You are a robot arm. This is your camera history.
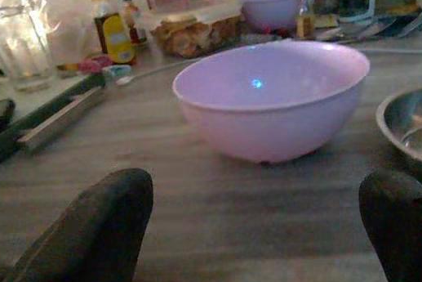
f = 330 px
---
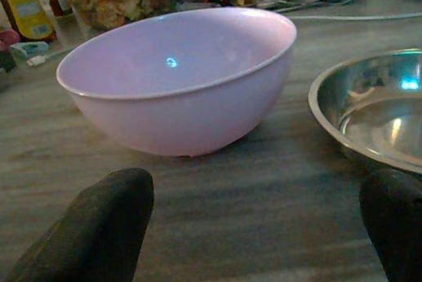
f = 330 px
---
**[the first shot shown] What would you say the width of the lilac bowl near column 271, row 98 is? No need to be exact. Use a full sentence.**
Measured across, the lilac bowl near column 271, row 98 comes to 12 cm.

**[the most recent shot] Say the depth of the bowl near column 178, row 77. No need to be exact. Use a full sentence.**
The estimated depth of the bowl near column 178, row 77 from the camera is 26 cm.

